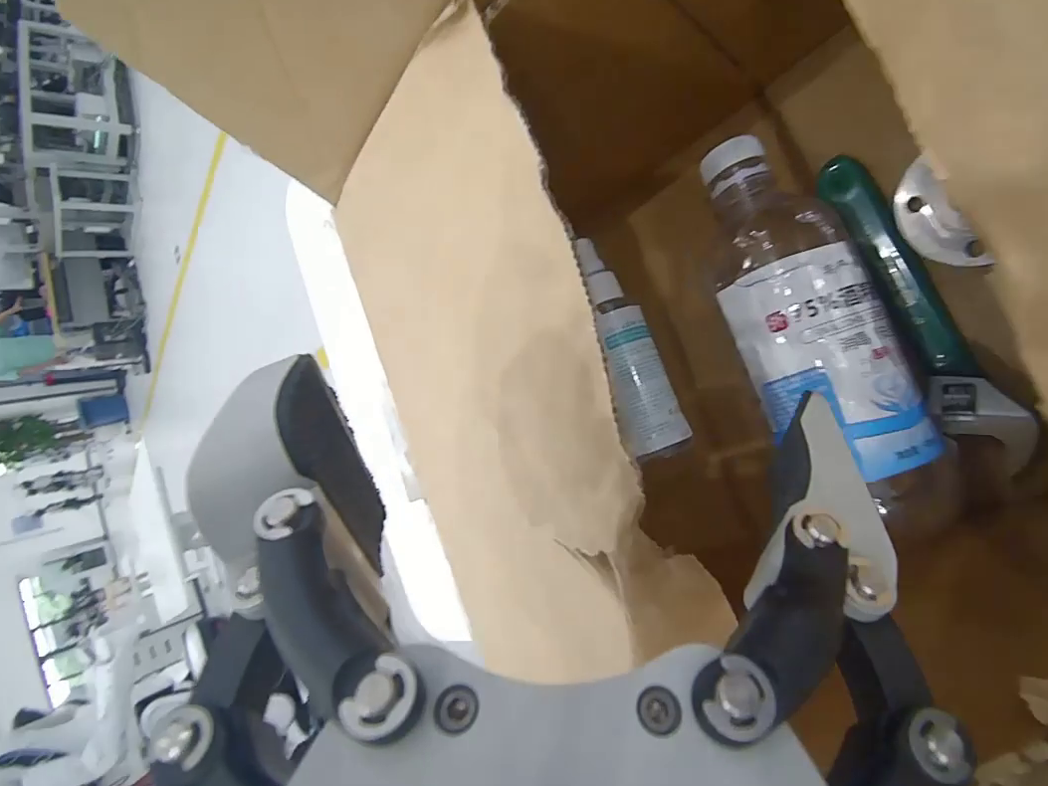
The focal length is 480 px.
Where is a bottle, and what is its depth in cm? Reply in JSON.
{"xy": [803, 313], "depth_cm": 18.7}
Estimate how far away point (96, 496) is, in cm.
525.5
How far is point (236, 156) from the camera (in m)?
2.304
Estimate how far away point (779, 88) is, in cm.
23.0
